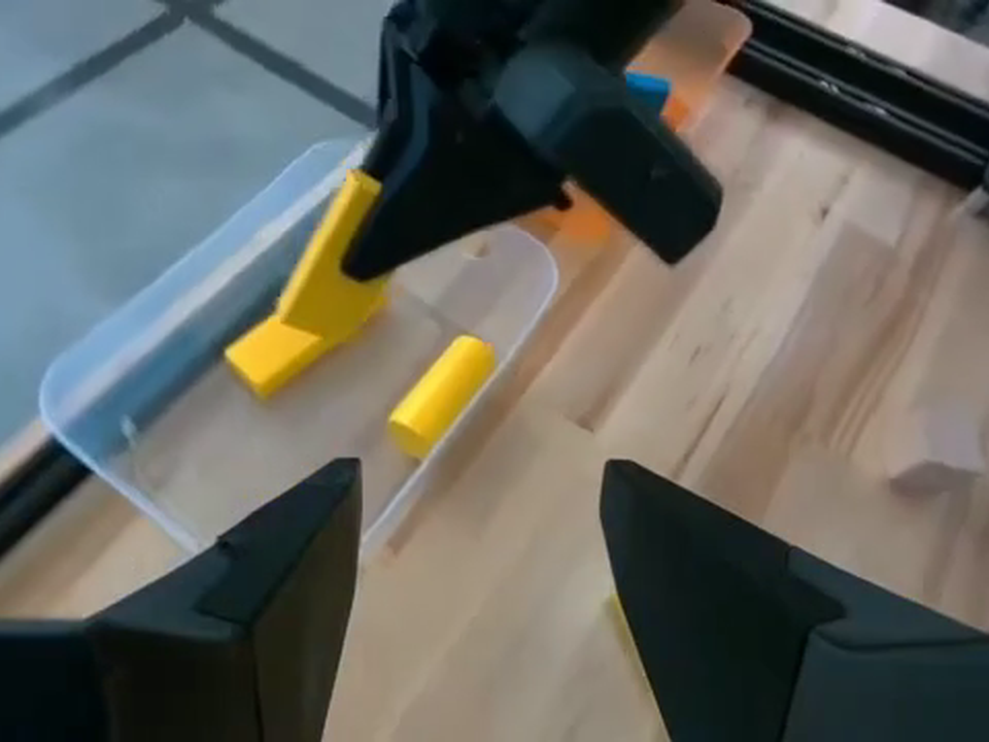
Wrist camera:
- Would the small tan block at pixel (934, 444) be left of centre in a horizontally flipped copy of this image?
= yes
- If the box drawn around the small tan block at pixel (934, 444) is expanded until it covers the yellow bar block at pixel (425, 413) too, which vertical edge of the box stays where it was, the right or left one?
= right
